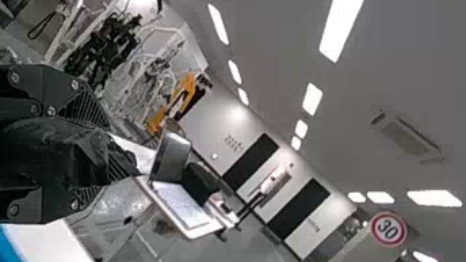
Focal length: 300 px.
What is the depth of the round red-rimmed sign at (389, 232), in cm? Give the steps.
Physical size ≈ 47.0 cm
Opposite edges: (389, 212), (389, 246)
Size in the image = 246 - 212 = 34 px
Distance = focal length · physical size / size in the image = 300 · 47.0 / 34 = 414.7 cm
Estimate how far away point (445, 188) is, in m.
4.014
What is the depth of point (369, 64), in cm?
319.0
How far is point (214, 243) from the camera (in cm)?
427.7
